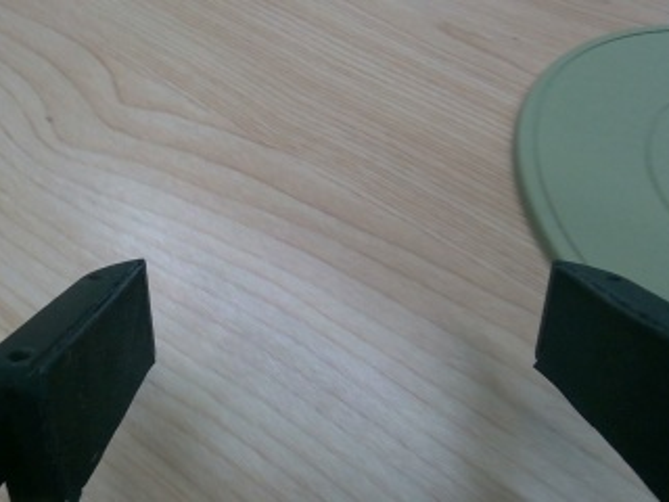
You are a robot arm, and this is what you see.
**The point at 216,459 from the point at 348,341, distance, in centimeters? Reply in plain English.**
The distance of the point at 216,459 from the point at 348,341 is about 4.3 cm.

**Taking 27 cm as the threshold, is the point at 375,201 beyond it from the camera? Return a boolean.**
false

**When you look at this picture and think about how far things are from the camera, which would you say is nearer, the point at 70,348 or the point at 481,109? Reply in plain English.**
When the point at 70,348 and the point at 481,109 are compared by distance to the camera, the closer is the point at 70,348.

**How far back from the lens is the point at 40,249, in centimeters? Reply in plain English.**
The point at 40,249 is at a depth of 12.7 cm.

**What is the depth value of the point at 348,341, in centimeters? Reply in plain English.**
Relative to the camera, the point at 348,341 sits at a depth of 12.0 cm.

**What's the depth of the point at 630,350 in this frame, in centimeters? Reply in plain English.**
The point at 630,350 has a depth from the camera of 7.4 cm.

